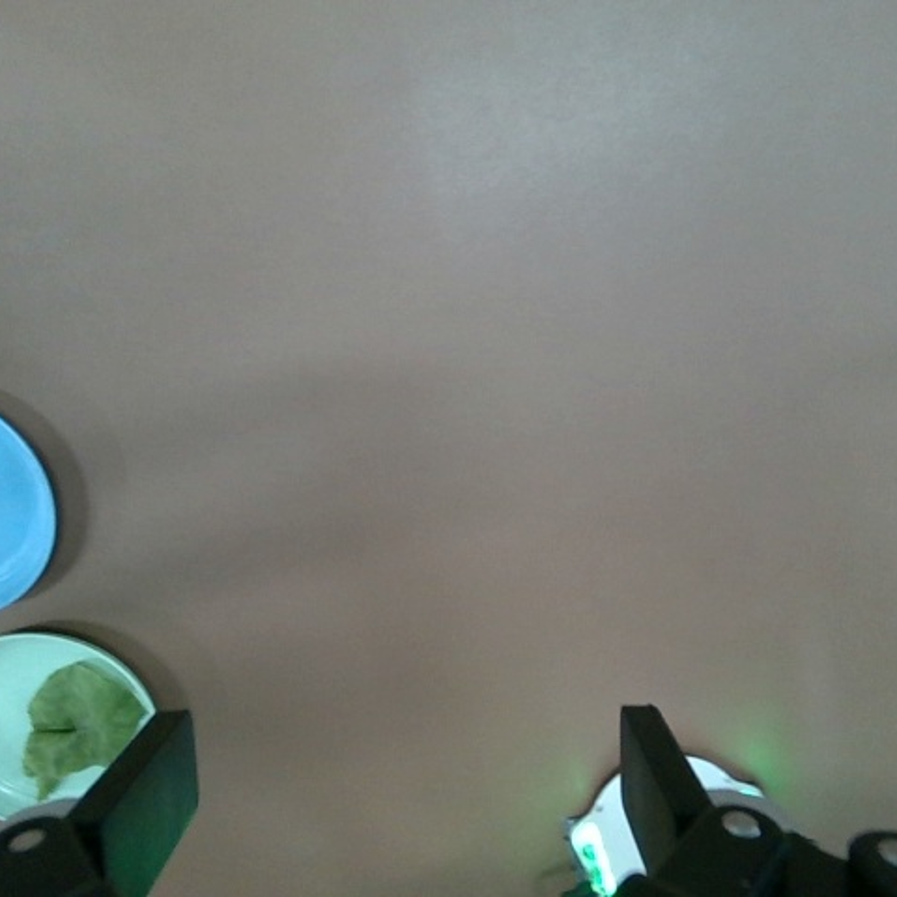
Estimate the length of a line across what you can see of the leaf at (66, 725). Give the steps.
True span ≈ 10.7 cm
Opposite edges: (27, 747), (130, 691)
Span in the image = √((130 − 27)² + (747 − 691)²) = 117 px
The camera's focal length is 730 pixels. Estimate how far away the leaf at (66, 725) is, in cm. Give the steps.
Distance from the camera = focal length × true span / span in the image = 730 × 10.7 / 117 = 66.8 cm
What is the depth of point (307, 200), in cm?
53.3
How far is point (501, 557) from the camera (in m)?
0.623
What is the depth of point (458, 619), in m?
0.639
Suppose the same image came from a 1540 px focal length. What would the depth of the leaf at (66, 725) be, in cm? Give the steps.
Distance from the camera = focal length × true span / span in the image = 1540 × 10.7 / 117 = 140.8 cm
